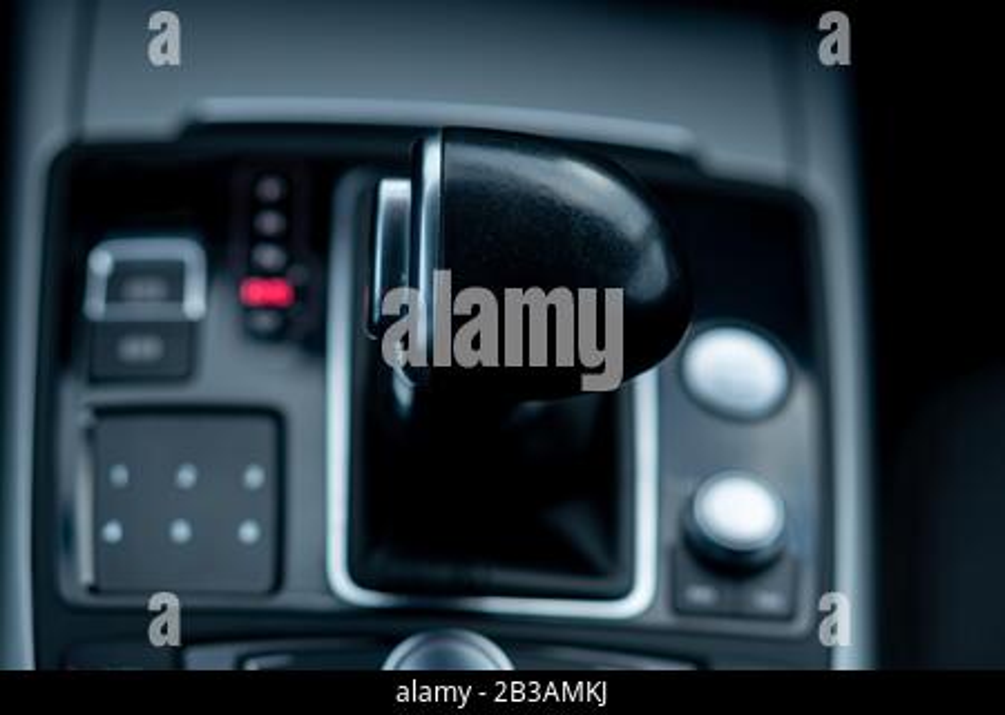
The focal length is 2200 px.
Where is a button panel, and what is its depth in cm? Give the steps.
Pixel: (186, 503)
Edges: (94, 515), (278, 490)
Apparent size = sqrt((278 - 94)^2 + (515 - 490)^2) = 186 px
Physical size: about 5.7 cm
Depth = focal length * physical size / apparent size = 2200 * 5.7 / 186 = 67.4 cm
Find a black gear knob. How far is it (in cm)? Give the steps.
Pixel: (521, 269)
Edges: (374, 240), (688, 304)
Apparent size = sqrt((688 - 374)^2 + (304 - 240)^2) = 320 px
Physical size: about 8.6 cm
Depth = focal length * physical size / apparent size = 2200 * 8.6 / 320 = 59.1 cm
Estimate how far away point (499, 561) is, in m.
0.68
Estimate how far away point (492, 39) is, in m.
0.74
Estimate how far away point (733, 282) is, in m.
0.73
